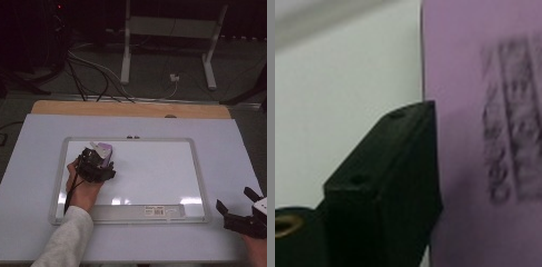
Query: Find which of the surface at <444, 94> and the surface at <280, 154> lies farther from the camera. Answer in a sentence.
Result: Between the surface at <444, 94> and the surface at <280, 154>, the one lying at greater depth is the surface at <280, 154>.
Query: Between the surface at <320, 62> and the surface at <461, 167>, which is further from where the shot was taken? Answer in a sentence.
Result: Ranking the surface at <461, 167> and the surface at <320, 62> by depth, the farther comes out as the surface at <320, 62>.
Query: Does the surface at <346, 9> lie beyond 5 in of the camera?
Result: yes
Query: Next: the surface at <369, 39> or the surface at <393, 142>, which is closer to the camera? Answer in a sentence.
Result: The nearer to the camera, of the surface at <369, 39> and the surface at <393, 142>, is the surface at <393, 142>.
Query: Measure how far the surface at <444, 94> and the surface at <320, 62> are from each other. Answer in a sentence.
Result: The real-world distance between the surface at <444, 94> and the surface at <320, 62> is approximately 3.7 in.
